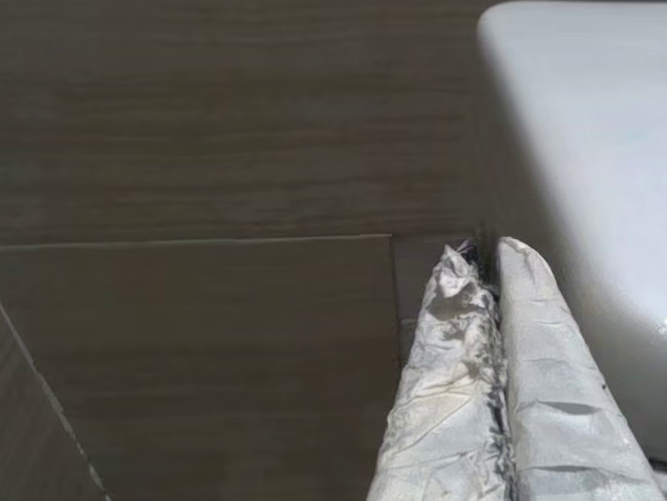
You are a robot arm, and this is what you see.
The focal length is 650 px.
Quick check: how far is the spot at pixel column 599, row 47 from the spot at pixel column 197, row 301?
A: 53.7 cm
B: 35.9 cm
C: 16.0 cm
D: 24.0 cm
B

what depth is the spot at pixel column 599, row 47 at
A: 11.2 cm
B: 19.5 cm
C: 6.4 cm
B

Say the depth of the spot at pixel column 70, row 194.
A: 7.7 cm
B: 44.8 cm
C: 13.9 cm
D: 24.9 cm
B

How far off is the spot at pixel column 154, row 190 from whoever took this picture?
A: 90.7 cm
B: 44.3 cm
B

Let me know the depth of the spot at pixel column 114, row 1.
A: 152.6 cm
B: 38.0 cm
C: 19.0 cm
D: 76.2 cm
B

Report the depth value at the spot at pixel column 384, row 117.
A: 27.0 cm
B: 39.6 cm
B

Of the two, the spot at pixel column 197, row 301 and the spot at pixel column 273, row 27, which one is farther back?
A: the spot at pixel column 197, row 301
B: the spot at pixel column 273, row 27
A

